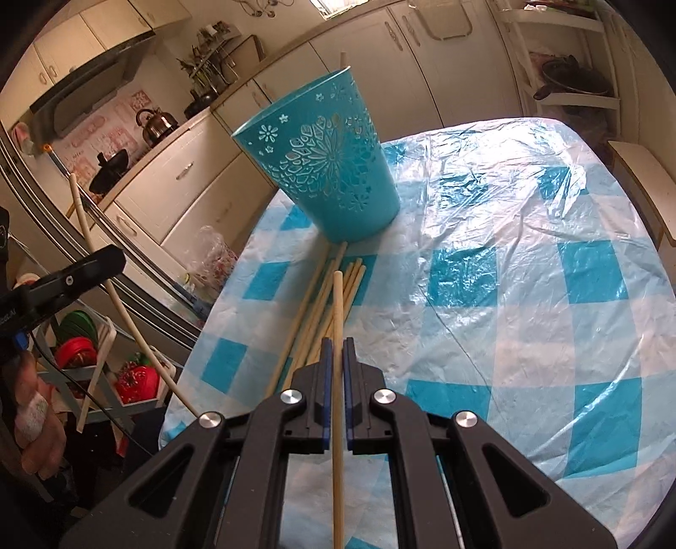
Question: Guess how far the spot at (321,114) is from the lens. Tell me briefly.
Answer: About 6.5 inches.

Question: If you measured from the camera, would the spot at (484,284) or the spot at (272,275) be closer? Answer in a sentence.
Answer: The nearer one is the spot at (484,284).

Question: In terms of distance to the camera, which is greater: the spot at (399,105) or the spot at (173,365)? Tell me briefly.
Answer: Looks like the spot at (399,105).

Question: What's the z-distance of the spot at (297,460) from the camera? Answer in a sentence.
Answer: The camera is 6.1 inches from the spot at (297,460).

